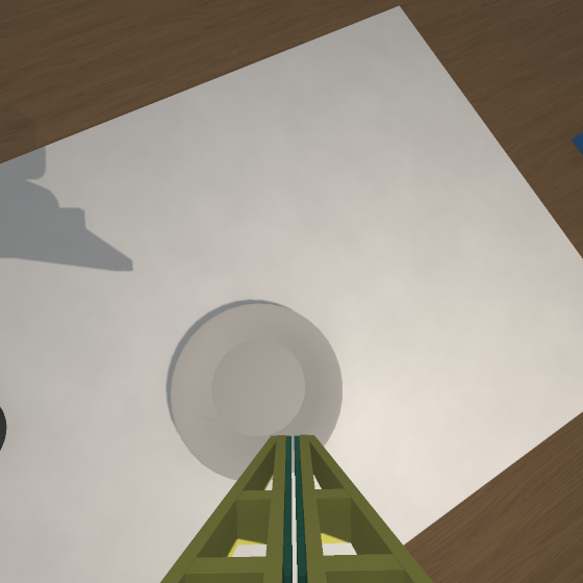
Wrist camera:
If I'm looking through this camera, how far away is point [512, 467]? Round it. 111 cm
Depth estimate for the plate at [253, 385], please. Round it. 37 cm
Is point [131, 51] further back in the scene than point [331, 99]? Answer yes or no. yes
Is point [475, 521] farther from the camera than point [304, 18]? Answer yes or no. no
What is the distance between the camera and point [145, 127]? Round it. 43 cm
